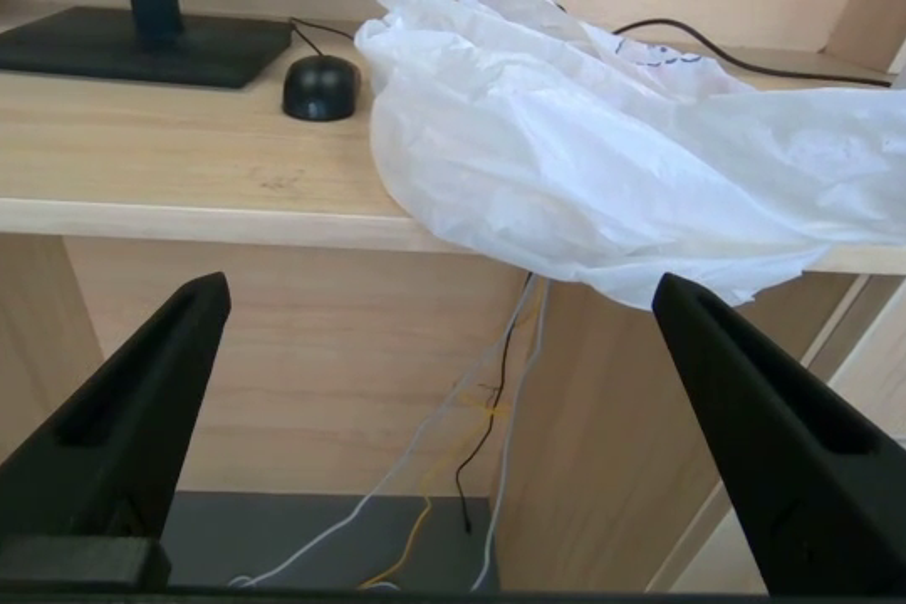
(1) Seen from the camera, does the black mouse appear closer or farther than the bag at x=583, y=156?
Solution: Farther
(2) With the black mouse as the goal, is the required motion of the bag at x=583, y=156 to the left or to the right in the image?
Solution: Left
(3) Considering only width, is the black mouse narrow enough to pass between fingers opened to 0.03 m? (yes/no)
Solution: No
